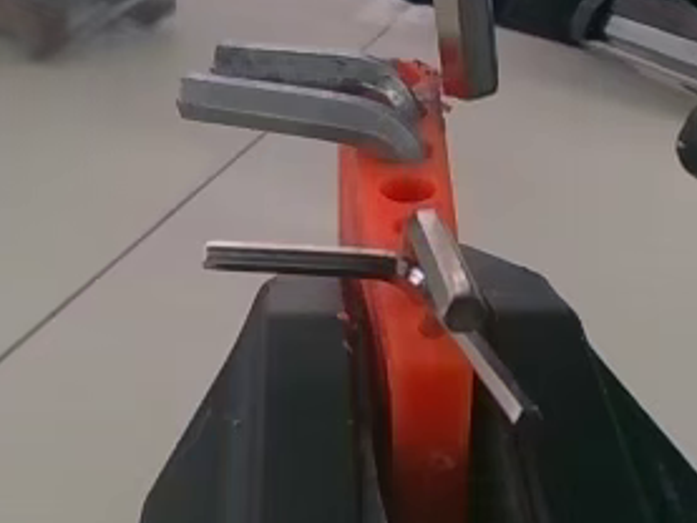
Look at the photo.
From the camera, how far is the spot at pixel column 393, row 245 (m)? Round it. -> Around 0.08 metres.
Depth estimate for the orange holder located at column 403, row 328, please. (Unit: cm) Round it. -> Around 8 centimetres.
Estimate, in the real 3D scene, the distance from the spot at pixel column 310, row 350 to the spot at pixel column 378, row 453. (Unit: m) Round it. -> Around 0.01 metres.
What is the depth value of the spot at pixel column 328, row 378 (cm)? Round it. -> Around 7 centimetres.
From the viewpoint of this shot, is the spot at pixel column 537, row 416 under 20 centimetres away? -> Yes.
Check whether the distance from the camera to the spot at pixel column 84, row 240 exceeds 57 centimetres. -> No.
